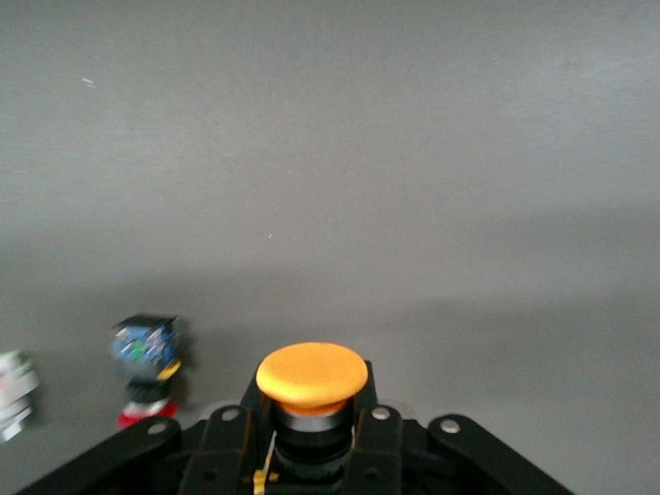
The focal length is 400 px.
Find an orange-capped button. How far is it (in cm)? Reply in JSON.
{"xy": [310, 375], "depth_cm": 13.3}
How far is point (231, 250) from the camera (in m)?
0.29
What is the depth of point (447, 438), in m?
0.10
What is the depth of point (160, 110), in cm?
27.7
